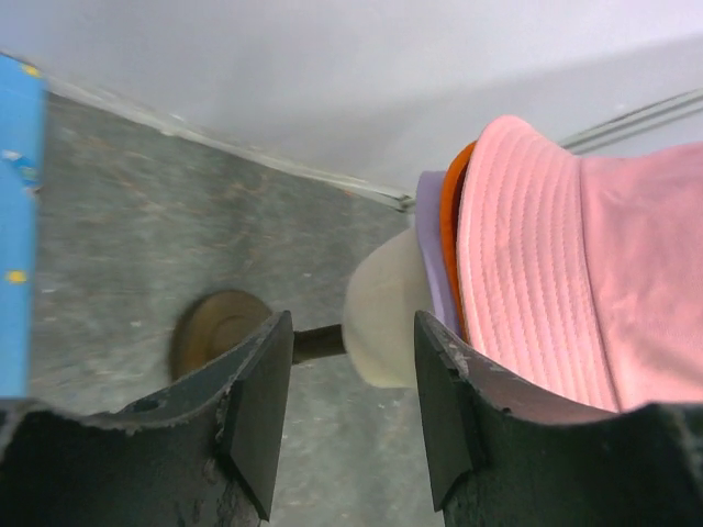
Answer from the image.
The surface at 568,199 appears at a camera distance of 221 millimeters.
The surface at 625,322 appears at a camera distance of 196 millimeters.
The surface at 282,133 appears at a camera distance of 561 millimeters.
